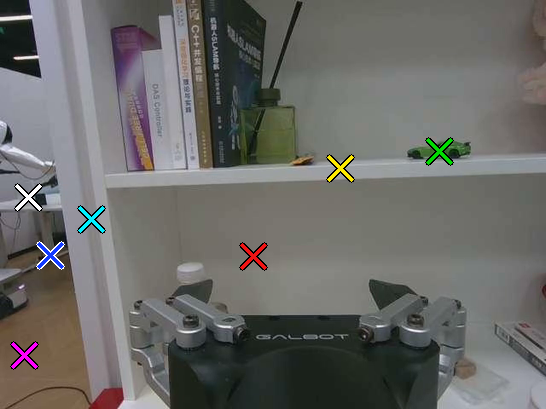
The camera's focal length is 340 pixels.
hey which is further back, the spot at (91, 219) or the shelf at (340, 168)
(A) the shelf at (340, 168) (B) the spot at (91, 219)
B
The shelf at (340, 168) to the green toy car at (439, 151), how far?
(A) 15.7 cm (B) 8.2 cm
A
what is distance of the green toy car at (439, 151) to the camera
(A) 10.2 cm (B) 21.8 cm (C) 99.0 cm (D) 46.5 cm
D
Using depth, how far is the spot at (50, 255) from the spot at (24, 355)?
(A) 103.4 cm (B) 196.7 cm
B
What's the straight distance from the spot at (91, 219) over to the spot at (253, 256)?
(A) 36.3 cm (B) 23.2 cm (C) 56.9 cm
A
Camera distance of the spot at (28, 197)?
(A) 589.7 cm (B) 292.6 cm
B
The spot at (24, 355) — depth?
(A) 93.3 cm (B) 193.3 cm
B
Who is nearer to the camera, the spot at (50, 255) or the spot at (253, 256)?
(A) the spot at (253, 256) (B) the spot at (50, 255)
A
